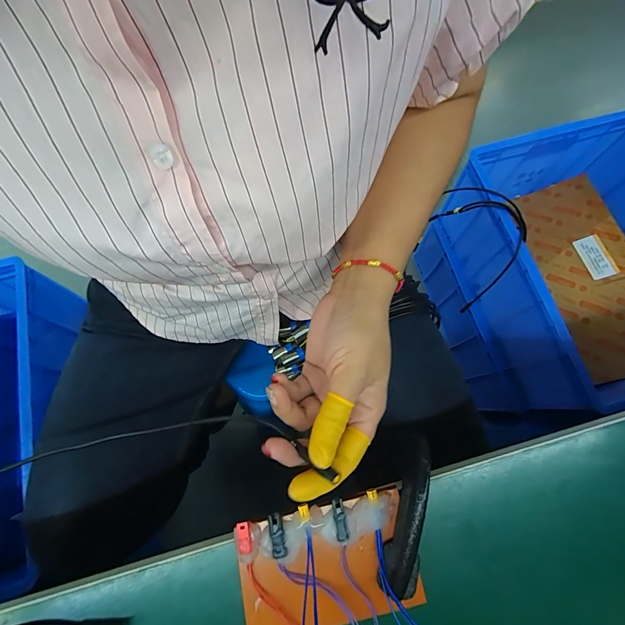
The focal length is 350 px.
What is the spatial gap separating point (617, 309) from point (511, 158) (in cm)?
38.4

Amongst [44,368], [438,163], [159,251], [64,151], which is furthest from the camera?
[44,368]

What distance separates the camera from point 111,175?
0.186m

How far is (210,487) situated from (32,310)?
555mm

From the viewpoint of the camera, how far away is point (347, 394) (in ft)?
0.781

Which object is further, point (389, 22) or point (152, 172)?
point (152, 172)

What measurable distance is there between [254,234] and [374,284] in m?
0.102

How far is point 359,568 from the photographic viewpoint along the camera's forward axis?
0.236 metres

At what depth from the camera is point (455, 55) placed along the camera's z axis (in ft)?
0.762

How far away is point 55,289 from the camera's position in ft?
2.304

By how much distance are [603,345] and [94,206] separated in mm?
909

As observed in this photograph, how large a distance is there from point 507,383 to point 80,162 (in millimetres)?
836

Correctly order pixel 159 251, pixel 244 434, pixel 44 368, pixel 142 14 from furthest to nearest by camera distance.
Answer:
1. pixel 244 434
2. pixel 44 368
3. pixel 159 251
4. pixel 142 14

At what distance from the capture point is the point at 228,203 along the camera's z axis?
0.201 metres

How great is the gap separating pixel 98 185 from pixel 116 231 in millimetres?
28

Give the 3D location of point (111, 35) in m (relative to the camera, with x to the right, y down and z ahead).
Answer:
(-0.085, -0.116, 0.146)

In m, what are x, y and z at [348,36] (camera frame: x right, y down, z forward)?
(0.017, -0.128, 0.160)

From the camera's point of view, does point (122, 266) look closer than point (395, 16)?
No

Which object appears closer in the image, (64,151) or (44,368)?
(64,151)

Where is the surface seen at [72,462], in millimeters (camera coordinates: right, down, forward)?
(-282, 176, 407)

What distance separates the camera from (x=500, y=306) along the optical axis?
2.438 feet

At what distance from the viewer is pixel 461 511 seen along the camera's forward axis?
0.827 feet

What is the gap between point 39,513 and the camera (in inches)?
15.73
